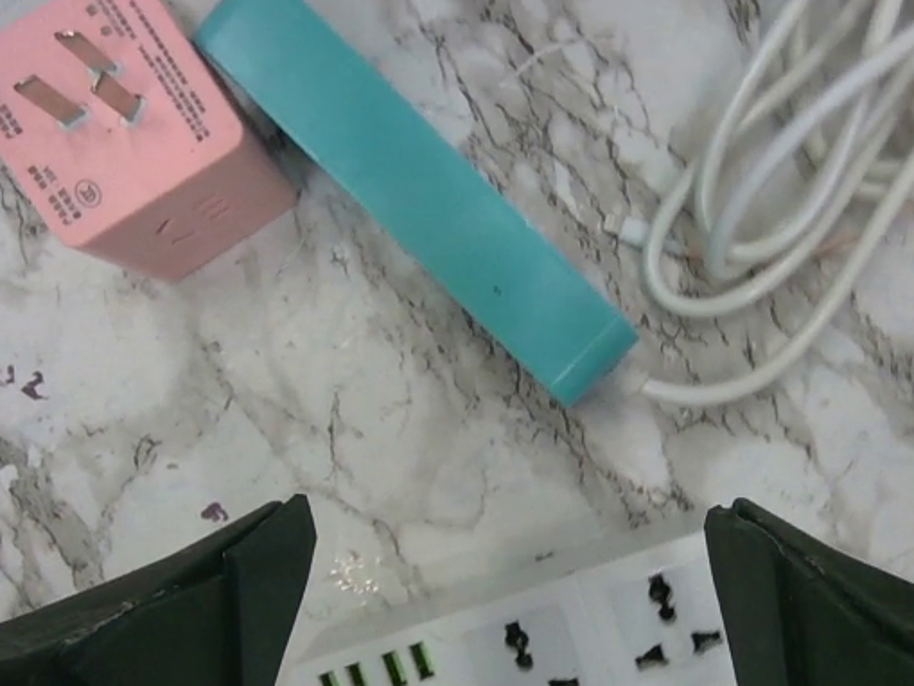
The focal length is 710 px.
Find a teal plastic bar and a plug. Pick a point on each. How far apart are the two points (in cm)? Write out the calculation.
Teal plastic bar: pixel (264, 36), depth ≈ 20.0 cm
Plug: pixel (112, 124), depth ≈ 19.0 cm
Difference in the image plane ≈ 4.8 cm
Depth difference = 20.0 - 19.0 = 1.0 cm
Straight-line distance = √(difference in the image plane² + depth difference²) = √(4.8² + 1.0²) = 4.9 cm
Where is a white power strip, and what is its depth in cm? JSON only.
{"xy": [607, 627], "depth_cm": 23.0}
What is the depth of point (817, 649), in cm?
9.5
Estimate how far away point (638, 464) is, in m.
0.258
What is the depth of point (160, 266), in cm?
23.1
